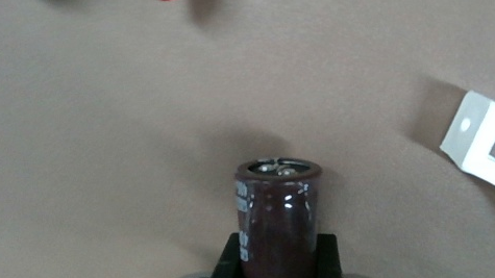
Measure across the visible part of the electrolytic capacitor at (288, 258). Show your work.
Physical size ≈ 2.6 cm
Endpoints: (241, 258), (316, 258)
Apparent size = 316 - 241 = 75 px
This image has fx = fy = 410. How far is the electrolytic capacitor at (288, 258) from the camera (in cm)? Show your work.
Distance = focal length * physical size / apparent size = 410 * 2.6 / 75 = 14.2 cm
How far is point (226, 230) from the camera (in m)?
0.166
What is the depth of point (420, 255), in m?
0.168
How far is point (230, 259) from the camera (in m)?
0.139
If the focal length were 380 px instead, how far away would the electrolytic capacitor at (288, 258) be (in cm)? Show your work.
Distance = focal length * physical size / apparent size = 380 * 2.6 / 75 = 13.2 cm
